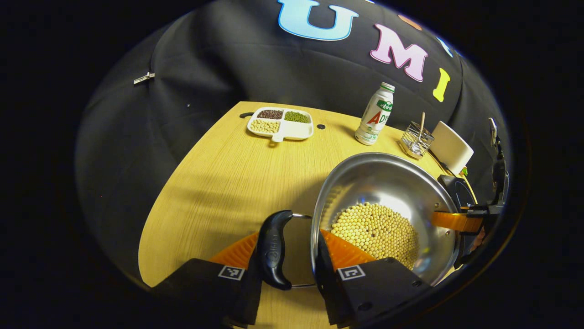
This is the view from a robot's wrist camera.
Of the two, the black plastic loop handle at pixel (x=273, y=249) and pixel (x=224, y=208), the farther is pixel (x=224, y=208).
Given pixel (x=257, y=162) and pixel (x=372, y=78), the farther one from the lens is pixel (x=372, y=78).
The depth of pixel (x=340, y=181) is 0.17 meters.
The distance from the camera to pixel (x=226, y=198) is 0.19 meters.
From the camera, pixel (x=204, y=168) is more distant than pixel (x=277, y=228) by 0.11 meters.
